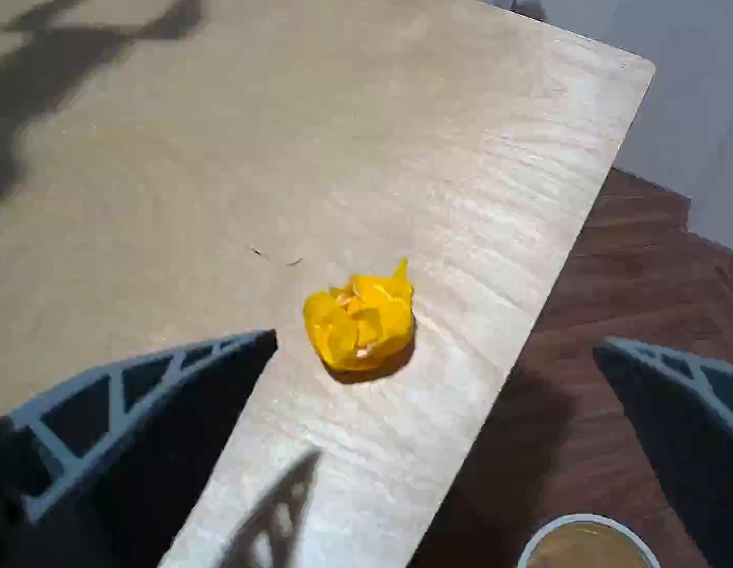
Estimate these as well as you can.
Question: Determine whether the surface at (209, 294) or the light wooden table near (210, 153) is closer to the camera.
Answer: surface at (209, 294)

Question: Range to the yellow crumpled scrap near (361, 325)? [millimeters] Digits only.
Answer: 176

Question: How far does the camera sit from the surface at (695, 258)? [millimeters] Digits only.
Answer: 1328

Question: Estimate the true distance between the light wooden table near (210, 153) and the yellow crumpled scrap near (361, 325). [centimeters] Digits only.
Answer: 15.1

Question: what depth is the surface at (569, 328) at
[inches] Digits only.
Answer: 44.8

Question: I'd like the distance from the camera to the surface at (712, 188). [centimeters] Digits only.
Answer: 129.3

